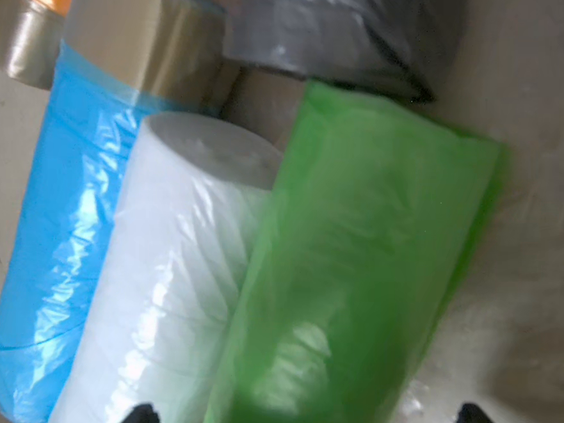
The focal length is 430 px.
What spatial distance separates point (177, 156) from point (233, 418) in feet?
0.18

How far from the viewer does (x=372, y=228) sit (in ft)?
0.26

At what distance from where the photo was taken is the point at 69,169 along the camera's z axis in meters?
0.13

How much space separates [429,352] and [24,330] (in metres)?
0.13

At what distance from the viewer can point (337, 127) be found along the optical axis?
7.8 centimetres

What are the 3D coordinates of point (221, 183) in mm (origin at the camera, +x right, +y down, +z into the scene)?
(-14, -6, 99)

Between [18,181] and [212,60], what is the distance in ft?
0.55

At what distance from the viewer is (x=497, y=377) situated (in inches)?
4.12

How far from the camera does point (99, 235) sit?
13.3 centimetres

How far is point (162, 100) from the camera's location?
11.9cm

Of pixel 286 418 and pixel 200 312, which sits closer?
pixel 286 418

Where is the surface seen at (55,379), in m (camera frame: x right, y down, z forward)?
(-0.077, 0.053, 0.154)

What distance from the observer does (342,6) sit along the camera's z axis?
0.07m

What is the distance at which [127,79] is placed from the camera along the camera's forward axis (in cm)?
11.7

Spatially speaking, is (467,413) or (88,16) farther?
(88,16)

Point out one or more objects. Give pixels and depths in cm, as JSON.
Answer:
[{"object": "green roll", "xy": [362, 221], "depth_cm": 8.0}]

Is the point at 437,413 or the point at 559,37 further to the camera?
the point at 437,413
